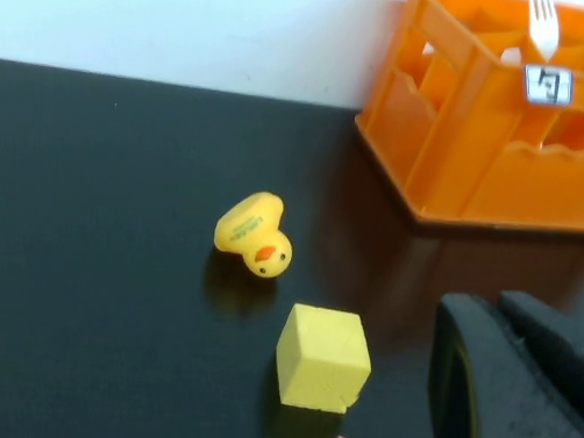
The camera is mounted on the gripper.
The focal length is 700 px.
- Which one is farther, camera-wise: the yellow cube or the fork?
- the fork
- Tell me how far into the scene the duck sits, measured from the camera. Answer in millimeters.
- 424 mm
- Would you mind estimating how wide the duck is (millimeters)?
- 46 mm
